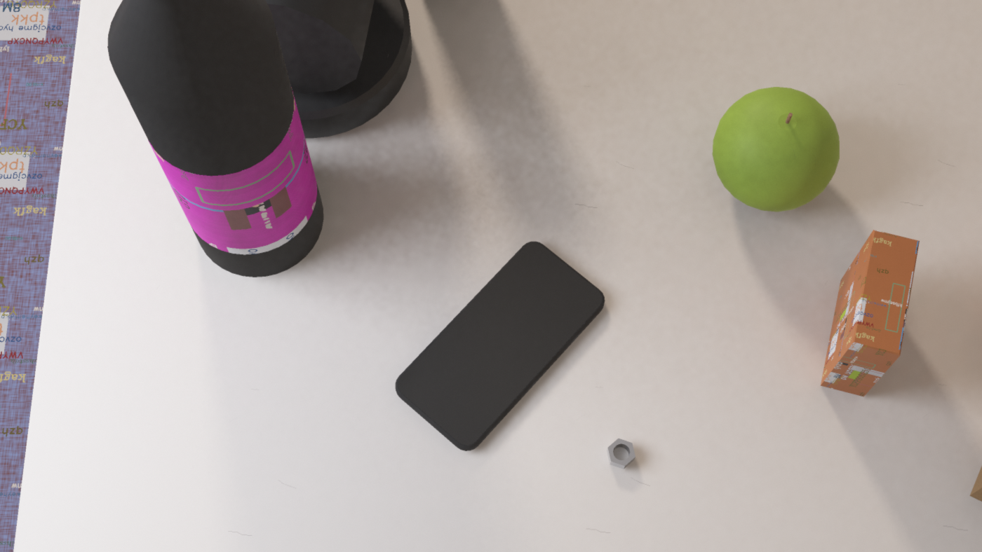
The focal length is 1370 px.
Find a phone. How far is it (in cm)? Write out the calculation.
Location: (499, 345)
Edge pixels: (428, 422), (570, 266)
Size in pixels = √((570 − 428)² + (422 − 266)²) = 211 px
Real size ≈ 14.2 cm
Depth = focal length × real size ÷ size in pixels = 1370 × 14.2 ÷ 211 = 92.2 cm
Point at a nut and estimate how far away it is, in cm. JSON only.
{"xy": [625, 445], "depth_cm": 87.0}
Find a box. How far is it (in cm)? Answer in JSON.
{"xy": [870, 313], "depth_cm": 82.0}
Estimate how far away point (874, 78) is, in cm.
97.8
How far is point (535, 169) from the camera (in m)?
0.951
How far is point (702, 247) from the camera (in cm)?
92.9
